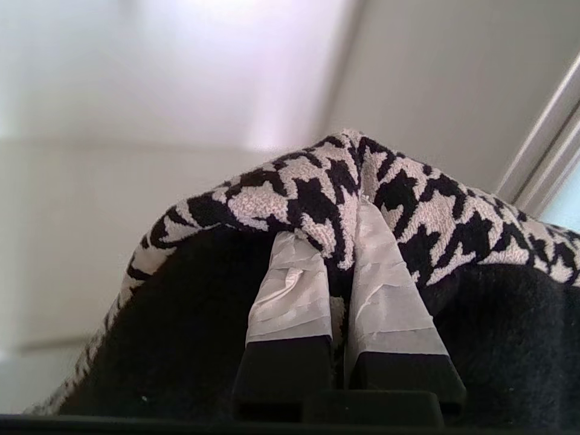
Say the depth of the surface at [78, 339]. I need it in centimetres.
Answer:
46.9 cm or so.
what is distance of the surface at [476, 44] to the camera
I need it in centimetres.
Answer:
About 60.5 cm.
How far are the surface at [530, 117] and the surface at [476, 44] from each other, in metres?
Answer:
Just about 0.162 m.
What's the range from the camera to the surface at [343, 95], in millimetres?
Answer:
That's 894 mm.
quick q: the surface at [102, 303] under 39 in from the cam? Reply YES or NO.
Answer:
YES
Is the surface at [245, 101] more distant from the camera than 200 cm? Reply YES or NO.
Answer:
NO
